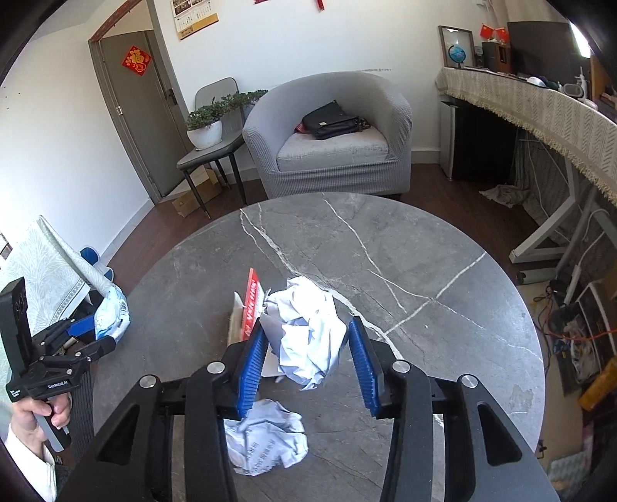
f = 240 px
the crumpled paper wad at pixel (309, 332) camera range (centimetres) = 9.6
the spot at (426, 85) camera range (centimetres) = 101.8
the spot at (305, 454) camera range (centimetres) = 11.4
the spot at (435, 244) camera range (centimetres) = 22.4
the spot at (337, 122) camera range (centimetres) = 98.5
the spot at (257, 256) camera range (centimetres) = 27.0
